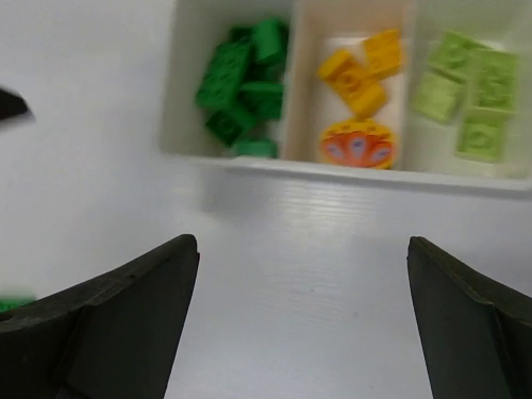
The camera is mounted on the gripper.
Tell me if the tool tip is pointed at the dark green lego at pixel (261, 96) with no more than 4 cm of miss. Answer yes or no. no
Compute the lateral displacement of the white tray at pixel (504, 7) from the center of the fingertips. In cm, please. right: 14 cm
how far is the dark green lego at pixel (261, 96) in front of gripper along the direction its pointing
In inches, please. ~8 in
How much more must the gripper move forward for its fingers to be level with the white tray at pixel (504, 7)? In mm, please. ~213 mm
